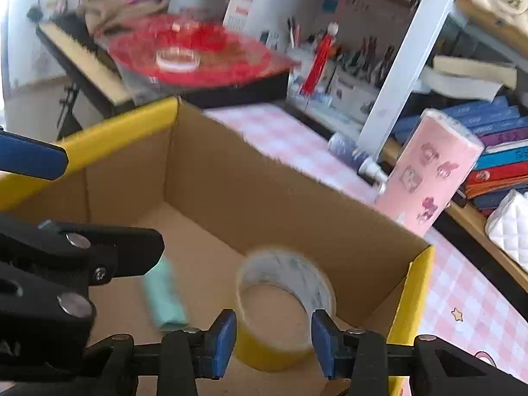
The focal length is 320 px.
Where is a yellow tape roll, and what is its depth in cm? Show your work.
Position in the image: (284, 270)
Opposite edges: (284, 369), (286, 250)
Size in pixels = √((286 - 284)² + (369 - 250)²) = 119 px
Physical size ≈ 9.5 cm
Depth = focal length × physical size / size in pixels = 320 × 9.5 / 119 = 25.5 cm
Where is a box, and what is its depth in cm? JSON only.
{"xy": [162, 166], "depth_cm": 28.3}
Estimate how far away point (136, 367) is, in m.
0.080
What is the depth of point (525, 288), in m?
0.384
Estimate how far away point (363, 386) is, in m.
0.063
